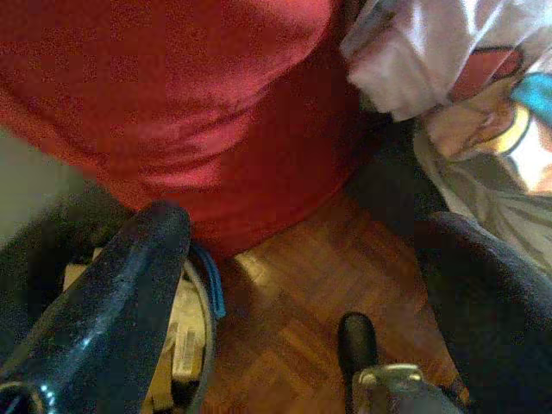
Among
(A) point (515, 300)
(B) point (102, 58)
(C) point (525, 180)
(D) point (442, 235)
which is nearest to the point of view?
(A) point (515, 300)

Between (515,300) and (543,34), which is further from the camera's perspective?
(543,34)

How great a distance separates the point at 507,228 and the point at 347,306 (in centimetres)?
33.5

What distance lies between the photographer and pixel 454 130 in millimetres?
325

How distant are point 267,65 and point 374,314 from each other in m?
0.541

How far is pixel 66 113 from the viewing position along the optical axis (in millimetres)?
220

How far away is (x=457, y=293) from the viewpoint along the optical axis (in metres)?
0.079

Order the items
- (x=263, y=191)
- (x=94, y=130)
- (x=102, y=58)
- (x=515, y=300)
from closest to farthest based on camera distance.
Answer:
(x=515, y=300) → (x=102, y=58) → (x=94, y=130) → (x=263, y=191)

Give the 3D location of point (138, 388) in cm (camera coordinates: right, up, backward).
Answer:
(-2.7, -3.6, -6.8)

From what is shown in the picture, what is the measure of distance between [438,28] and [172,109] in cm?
20.1

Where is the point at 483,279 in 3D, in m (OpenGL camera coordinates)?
(0.043, -0.015, -0.071)

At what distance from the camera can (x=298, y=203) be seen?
58.6 centimetres

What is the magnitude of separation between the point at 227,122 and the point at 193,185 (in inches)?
3.24

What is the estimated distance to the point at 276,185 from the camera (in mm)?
474

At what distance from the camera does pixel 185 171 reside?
319mm

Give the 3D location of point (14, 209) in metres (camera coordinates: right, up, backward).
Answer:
(-0.288, -0.002, -0.383)

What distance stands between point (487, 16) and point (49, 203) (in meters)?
0.479

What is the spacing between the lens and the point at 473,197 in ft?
1.317

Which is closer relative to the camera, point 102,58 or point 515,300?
point 515,300

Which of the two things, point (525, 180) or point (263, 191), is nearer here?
point (525, 180)

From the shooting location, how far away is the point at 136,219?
0.271 feet

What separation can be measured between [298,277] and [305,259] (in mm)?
37

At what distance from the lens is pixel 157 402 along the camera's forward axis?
1.437 feet
